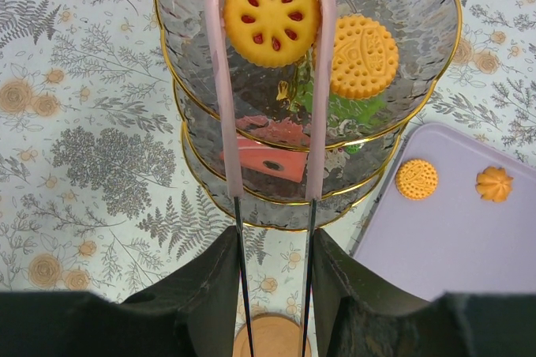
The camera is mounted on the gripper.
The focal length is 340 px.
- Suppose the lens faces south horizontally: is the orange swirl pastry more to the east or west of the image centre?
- West.
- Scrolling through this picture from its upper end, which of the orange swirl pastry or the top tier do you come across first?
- The top tier.
